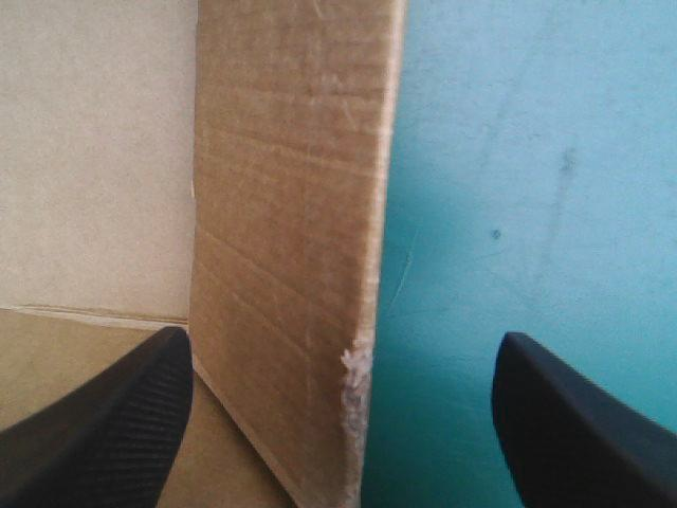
the point at column 88, row 138 distance from viewpoint: 208mm.
d(the point at column 434, row 184, the point at column 573, row 463): 133mm.
nearest pick (the point at column 573, row 463, the point at column 148, row 206): The point at column 573, row 463.
the point at column 148, row 206 to the point at column 663, row 443 dist: 188mm.
which nearer the point at column 663, row 443 vs the point at column 156, row 433: The point at column 663, row 443.
